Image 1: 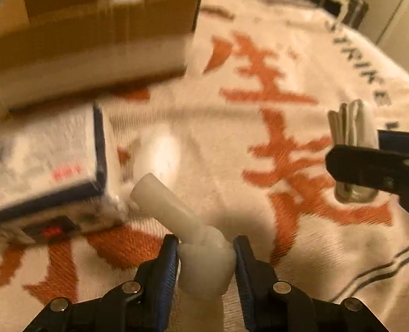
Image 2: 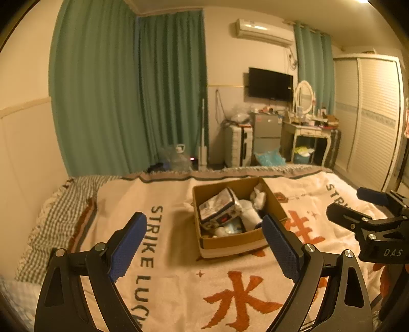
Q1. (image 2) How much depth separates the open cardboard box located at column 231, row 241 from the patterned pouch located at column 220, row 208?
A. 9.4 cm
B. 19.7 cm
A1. A

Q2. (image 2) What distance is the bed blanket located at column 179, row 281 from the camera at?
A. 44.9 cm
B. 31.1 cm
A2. B

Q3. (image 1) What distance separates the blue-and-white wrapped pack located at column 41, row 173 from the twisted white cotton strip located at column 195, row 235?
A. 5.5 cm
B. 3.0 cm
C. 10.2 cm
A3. C

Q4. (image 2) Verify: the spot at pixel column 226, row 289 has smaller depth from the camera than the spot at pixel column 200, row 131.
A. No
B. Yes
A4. B

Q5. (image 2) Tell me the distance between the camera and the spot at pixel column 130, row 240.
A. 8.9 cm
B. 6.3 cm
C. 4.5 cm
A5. A

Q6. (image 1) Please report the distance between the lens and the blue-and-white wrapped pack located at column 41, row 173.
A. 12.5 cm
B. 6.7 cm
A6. A

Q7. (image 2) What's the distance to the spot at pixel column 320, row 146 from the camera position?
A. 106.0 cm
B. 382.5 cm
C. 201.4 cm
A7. C

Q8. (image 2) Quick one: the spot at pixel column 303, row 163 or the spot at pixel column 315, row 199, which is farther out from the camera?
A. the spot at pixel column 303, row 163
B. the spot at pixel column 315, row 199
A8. A

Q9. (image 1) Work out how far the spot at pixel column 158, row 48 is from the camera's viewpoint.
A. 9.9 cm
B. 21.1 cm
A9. B

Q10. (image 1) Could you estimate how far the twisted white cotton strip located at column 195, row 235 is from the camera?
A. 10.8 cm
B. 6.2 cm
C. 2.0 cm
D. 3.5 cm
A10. A

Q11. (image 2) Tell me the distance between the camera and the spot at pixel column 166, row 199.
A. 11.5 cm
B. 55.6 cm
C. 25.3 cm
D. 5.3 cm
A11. B

